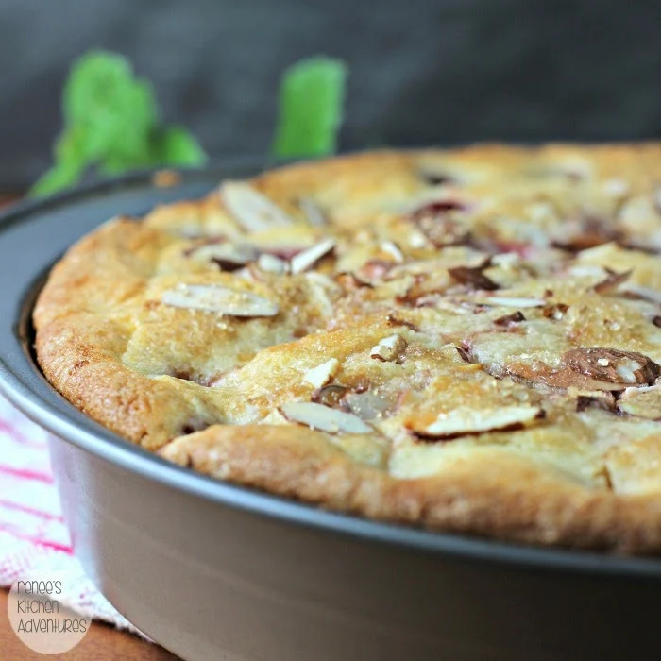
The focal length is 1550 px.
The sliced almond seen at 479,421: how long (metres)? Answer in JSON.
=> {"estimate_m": 0.021}
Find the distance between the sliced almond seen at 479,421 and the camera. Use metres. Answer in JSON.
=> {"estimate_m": 0.246}
